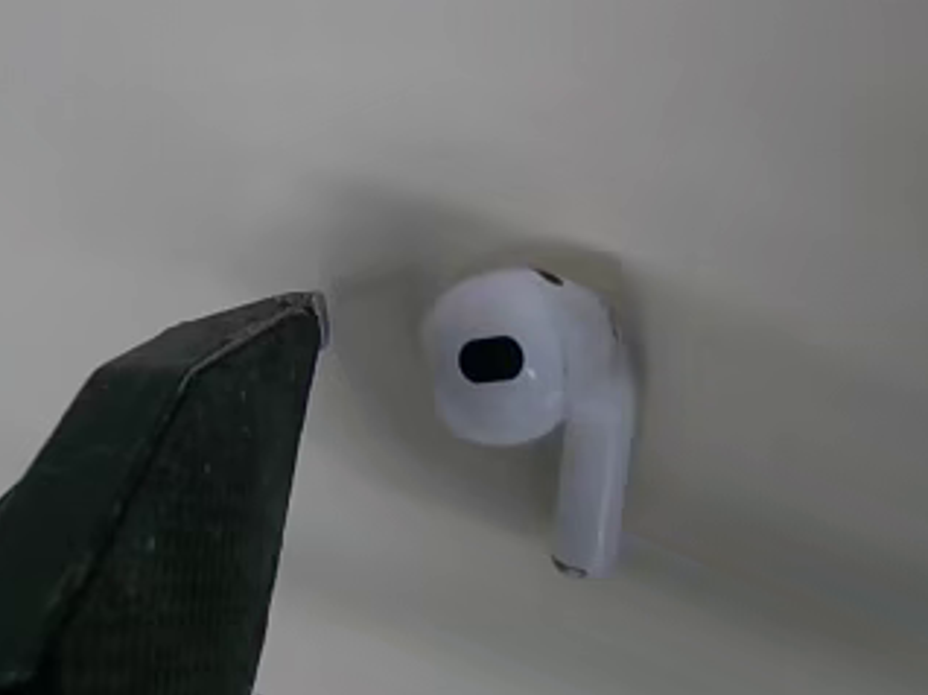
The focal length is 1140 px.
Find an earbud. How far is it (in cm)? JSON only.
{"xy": [526, 357], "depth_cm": 10.4}
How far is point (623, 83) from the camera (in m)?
0.102
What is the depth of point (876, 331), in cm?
10.6
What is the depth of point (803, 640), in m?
0.115
